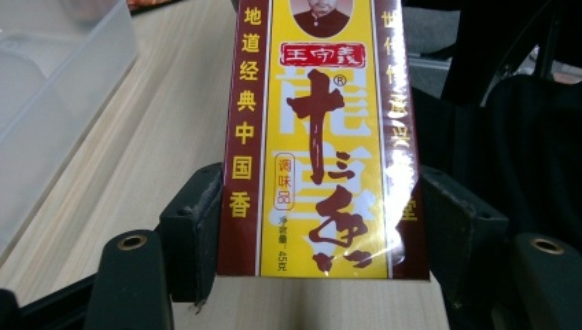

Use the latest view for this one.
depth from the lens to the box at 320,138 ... 8.3cm.
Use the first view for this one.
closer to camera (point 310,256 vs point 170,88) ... Point 310,256.
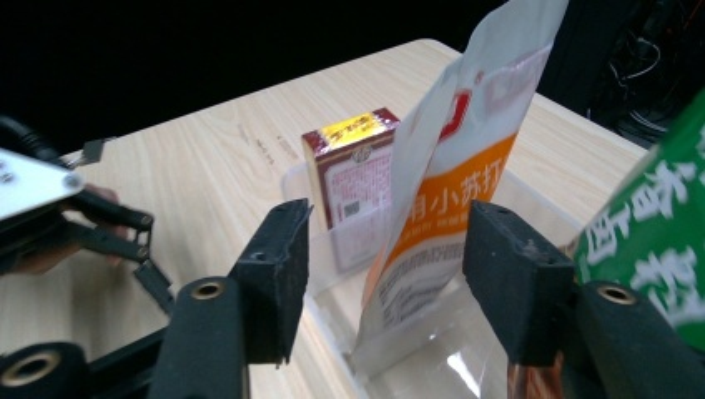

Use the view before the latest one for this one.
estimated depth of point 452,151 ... 30.3cm.
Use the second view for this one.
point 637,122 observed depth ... 141.8cm.
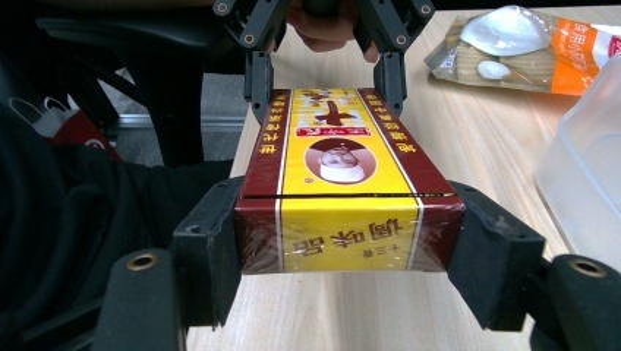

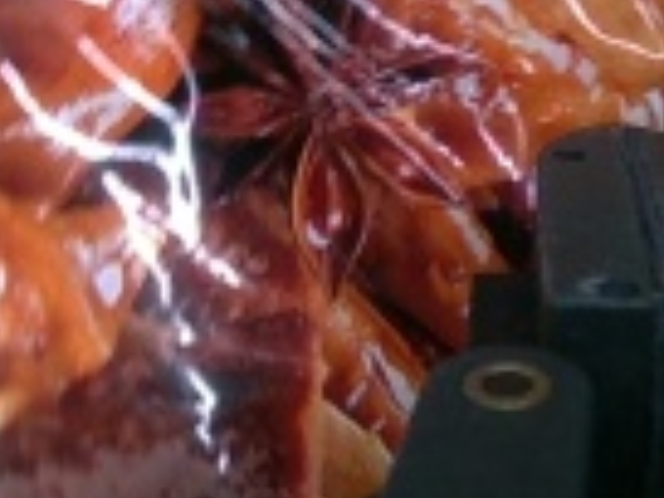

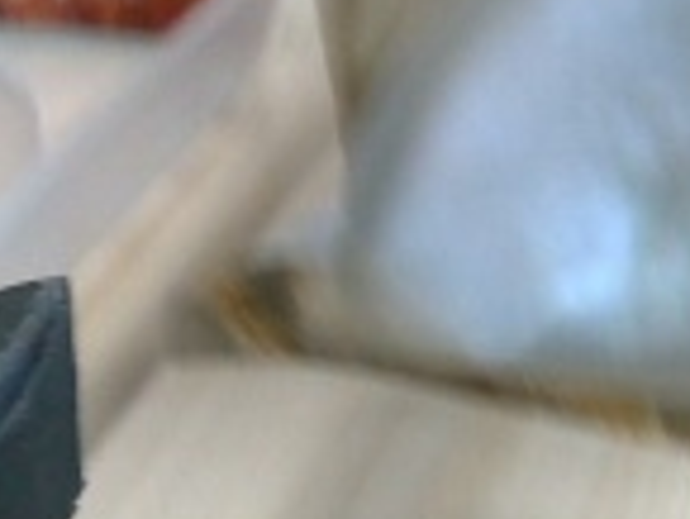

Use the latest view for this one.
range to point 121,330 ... 22.6cm.
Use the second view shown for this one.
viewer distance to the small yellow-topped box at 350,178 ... 22.5cm.
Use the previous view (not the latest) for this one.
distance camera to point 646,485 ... 7.5cm.
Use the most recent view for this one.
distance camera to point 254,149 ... 26.9cm.
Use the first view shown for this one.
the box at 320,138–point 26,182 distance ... 16.5cm.
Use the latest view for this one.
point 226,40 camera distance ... 24.2cm.
